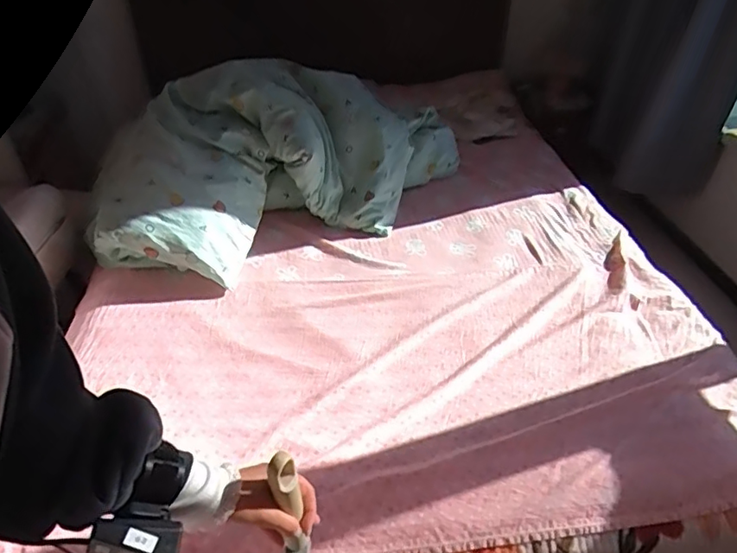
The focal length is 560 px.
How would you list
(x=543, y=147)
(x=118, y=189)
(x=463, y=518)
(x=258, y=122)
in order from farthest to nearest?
(x=543, y=147) > (x=258, y=122) > (x=118, y=189) > (x=463, y=518)

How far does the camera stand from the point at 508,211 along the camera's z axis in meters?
1.625

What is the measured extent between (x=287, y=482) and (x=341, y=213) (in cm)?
110.9

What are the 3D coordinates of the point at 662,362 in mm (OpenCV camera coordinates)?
(632, 185, 1200)

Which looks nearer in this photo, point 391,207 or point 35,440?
point 35,440

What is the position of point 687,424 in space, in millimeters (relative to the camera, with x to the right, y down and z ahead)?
(624, 290, 1091)

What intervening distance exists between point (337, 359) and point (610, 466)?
0.560 meters

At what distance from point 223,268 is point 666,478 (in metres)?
1.020

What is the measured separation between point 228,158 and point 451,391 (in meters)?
0.796

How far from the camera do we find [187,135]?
144.6 cm

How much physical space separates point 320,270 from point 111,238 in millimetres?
505

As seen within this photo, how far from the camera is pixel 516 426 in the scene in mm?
1065

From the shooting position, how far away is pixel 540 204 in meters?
1.677

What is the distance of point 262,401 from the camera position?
112.4 centimetres

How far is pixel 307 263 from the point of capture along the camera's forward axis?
1.454 metres

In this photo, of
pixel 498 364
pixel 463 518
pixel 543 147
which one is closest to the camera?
pixel 463 518

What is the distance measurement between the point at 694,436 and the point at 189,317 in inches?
42.89

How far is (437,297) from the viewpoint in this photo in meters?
1.346

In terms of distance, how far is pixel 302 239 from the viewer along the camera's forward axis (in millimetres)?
1535

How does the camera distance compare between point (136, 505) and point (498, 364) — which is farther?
point (498, 364)

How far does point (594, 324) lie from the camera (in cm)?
127.8

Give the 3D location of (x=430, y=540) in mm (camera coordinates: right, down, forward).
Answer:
(102, 432, 913)

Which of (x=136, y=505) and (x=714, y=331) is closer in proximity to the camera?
(x=136, y=505)
